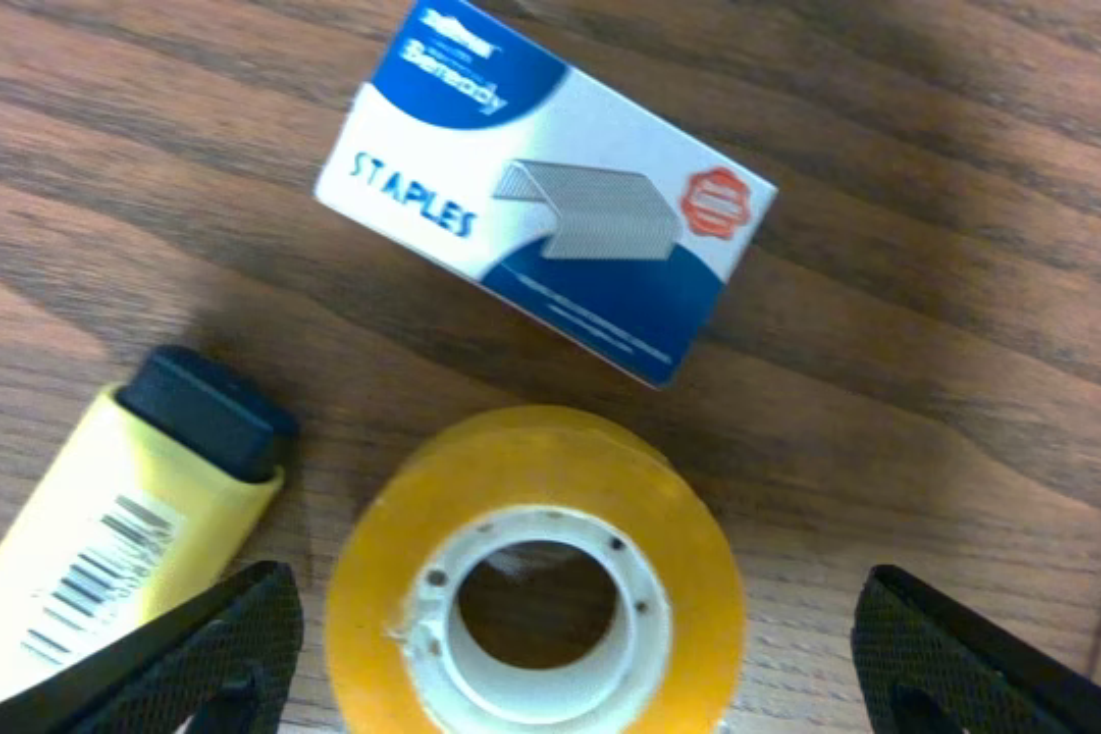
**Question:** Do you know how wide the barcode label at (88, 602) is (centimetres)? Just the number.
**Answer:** 1.1

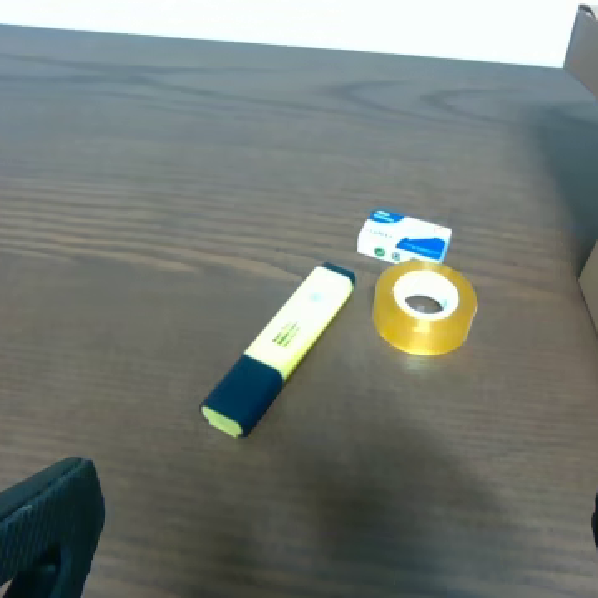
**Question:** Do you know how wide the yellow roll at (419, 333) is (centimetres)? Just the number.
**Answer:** 5.4

